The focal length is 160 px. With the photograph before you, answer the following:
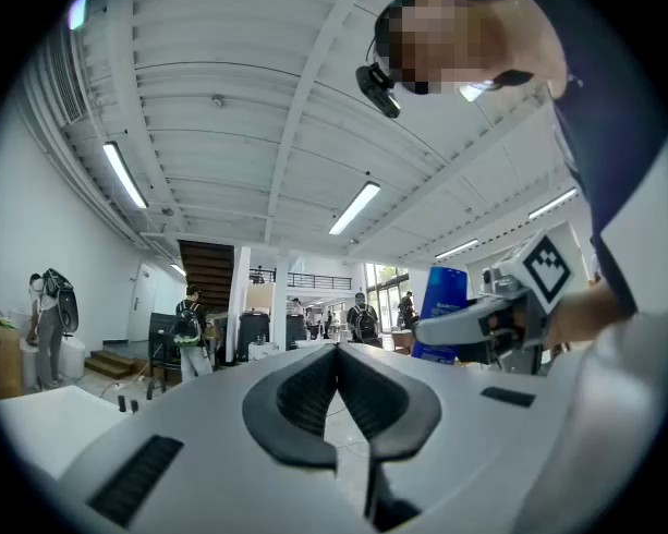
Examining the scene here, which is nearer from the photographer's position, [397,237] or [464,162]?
[464,162]

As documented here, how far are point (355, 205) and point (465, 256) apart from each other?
4.752m

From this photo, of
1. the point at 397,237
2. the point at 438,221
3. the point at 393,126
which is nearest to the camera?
the point at 393,126

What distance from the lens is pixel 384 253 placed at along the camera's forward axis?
446.2 cm

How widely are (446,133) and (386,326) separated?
18.601ft

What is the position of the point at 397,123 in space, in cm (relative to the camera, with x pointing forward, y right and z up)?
(127.9, 63.4, 144.6)

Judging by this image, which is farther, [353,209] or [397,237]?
[397,237]

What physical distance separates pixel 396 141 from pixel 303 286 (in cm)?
470.5

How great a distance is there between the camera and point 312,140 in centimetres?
147.2

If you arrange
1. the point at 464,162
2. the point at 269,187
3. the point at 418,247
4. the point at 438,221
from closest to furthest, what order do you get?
the point at 464,162
the point at 269,187
the point at 438,221
the point at 418,247

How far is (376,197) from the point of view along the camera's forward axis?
2.373 metres

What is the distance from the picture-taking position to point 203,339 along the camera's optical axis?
1753 mm

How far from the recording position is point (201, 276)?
348.7 centimetres

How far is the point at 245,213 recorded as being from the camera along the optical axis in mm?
2242

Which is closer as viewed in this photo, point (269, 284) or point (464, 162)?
point (464, 162)

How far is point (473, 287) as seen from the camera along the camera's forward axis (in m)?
4.433

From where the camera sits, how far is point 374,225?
10.070 feet

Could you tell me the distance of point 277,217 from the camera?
2731mm

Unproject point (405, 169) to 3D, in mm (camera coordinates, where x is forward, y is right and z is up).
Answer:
(1840, 928, 1263)

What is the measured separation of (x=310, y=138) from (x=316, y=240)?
2.287 metres

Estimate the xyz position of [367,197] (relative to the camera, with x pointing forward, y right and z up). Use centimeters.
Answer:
(191.5, 41.6, 85.6)

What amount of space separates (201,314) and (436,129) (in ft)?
11.673

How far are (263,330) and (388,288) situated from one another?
4.342 metres
